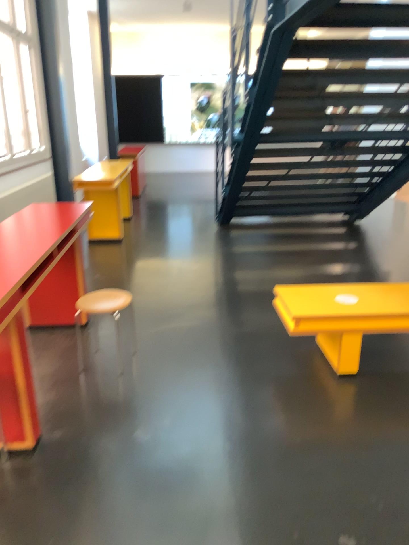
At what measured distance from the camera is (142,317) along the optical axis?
149 inches

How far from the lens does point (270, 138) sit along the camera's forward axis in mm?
4766

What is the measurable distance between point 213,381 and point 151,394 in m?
0.40

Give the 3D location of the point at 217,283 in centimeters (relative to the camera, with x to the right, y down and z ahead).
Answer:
(14, 17, 452)

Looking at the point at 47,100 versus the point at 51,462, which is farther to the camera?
the point at 47,100

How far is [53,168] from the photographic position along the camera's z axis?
14.5ft

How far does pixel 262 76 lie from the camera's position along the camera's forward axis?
3.44 m

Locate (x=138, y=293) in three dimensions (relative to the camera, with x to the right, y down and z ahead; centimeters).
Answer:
(-62, 26, 427)

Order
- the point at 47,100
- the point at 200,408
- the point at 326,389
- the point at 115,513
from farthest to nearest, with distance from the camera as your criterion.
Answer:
the point at 47,100
the point at 326,389
the point at 200,408
the point at 115,513

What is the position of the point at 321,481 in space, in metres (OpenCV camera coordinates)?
(0.54, 0.98, 2.05)

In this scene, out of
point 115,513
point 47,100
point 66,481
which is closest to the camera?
point 115,513

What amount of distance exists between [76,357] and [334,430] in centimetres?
175

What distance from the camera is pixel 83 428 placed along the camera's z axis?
7.89 ft

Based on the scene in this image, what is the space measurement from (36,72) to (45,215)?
68.6 inches

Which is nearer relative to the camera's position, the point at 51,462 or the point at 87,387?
the point at 51,462

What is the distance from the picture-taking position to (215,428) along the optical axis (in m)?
2.41

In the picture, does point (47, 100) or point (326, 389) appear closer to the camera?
point (326, 389)

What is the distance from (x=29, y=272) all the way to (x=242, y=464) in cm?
137

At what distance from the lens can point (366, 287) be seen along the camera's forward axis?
10.3ft

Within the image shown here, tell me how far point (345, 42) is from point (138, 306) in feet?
8.78

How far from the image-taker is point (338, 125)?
4527mm

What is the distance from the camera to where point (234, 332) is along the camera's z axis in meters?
3.51

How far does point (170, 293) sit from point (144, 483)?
234cm
